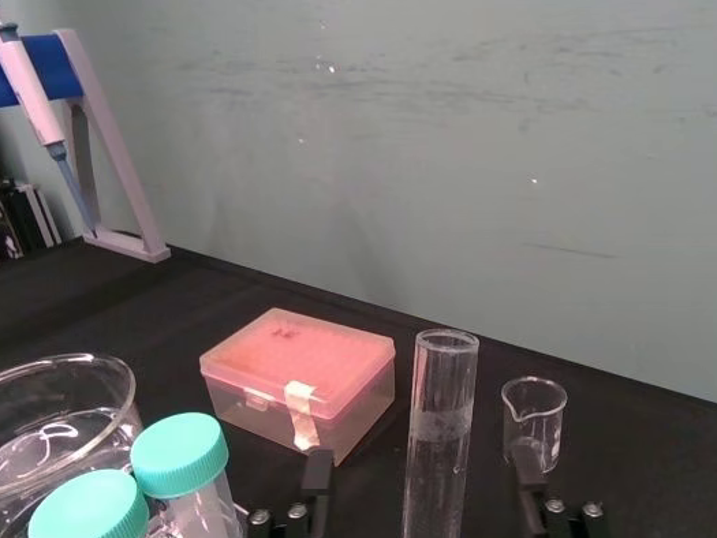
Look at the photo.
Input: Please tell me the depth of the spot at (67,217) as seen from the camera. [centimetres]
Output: 161.4 cm or so.
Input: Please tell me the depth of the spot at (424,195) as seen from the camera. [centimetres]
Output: 80.2 cm or so.
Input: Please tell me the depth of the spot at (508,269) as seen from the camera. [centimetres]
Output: 76.0 cm or so.
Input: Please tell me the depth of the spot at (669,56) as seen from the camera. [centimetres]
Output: 53.8 cm or so.
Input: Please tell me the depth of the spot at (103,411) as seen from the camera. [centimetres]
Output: 27.5 cm or so.
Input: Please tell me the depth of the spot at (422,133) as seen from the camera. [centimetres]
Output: 75.9 cm or so.
